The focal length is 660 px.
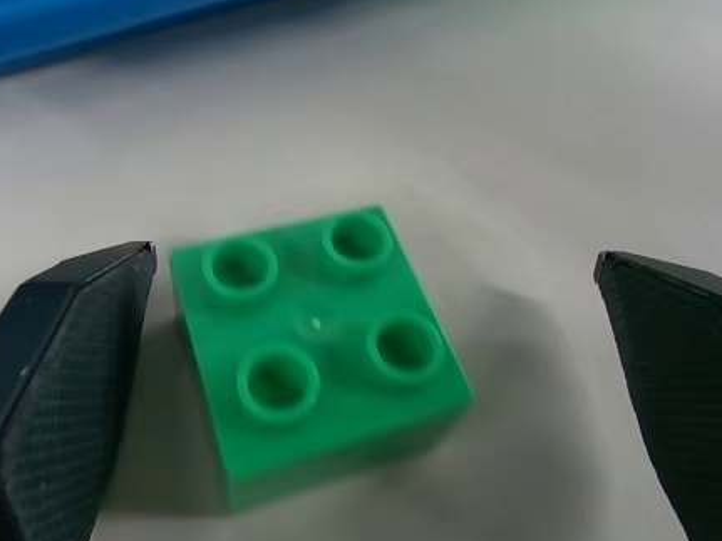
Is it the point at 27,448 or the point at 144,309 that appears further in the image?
the point at 144,309

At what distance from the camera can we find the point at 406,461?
94 mm

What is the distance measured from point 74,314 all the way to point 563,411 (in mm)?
70

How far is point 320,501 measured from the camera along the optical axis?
0.295ft

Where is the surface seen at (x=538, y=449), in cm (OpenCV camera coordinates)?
(2.5, 2.5, 9.6)

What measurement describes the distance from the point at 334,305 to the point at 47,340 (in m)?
0.037

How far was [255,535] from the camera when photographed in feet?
0.284

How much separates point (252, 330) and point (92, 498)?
1.04 inches

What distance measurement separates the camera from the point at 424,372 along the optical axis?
0.270ft

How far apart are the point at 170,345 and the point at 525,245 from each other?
0.201ft

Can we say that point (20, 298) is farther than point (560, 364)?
No

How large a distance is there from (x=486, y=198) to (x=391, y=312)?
4.1 centimetres

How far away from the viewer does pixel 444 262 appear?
111 mm

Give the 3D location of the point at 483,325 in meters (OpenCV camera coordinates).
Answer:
(0.019, 0.009, 0.106)

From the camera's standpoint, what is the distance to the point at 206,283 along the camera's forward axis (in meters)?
0.086

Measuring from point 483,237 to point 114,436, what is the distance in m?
0.067

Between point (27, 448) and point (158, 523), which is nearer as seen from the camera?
point (27, 448)

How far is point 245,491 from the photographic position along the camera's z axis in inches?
3.14

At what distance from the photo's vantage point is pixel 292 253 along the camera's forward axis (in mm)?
92

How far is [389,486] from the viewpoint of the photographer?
0.092 m

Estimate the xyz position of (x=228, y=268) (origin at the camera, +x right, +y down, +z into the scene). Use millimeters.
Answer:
(-18, 0, 91)
